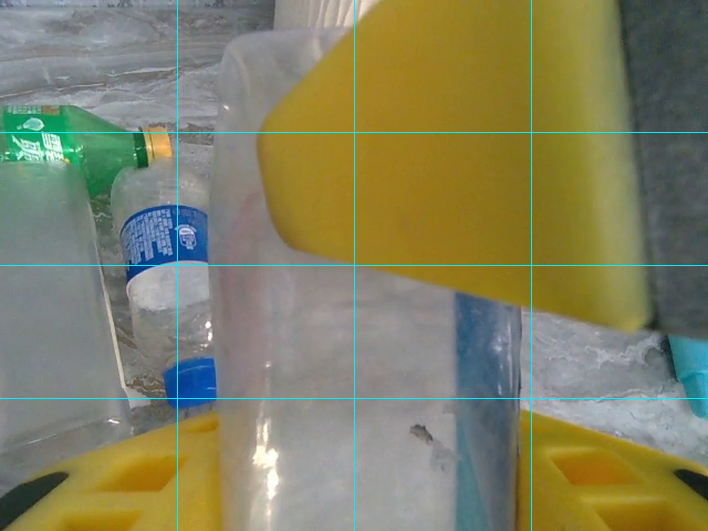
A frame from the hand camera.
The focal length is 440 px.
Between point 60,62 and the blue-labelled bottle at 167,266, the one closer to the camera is the blue-labelled bottle at 167,266.
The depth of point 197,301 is 0.239 m.
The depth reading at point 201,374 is 0.230 m.
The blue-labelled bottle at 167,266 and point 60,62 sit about 0.287 m from each other.
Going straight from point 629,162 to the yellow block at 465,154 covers 0.011 m.
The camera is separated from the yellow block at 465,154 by 0.034 m.
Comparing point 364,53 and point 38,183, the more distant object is point 38,183.
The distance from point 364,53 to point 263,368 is 0.043 m.
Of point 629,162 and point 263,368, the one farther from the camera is point 263,368.
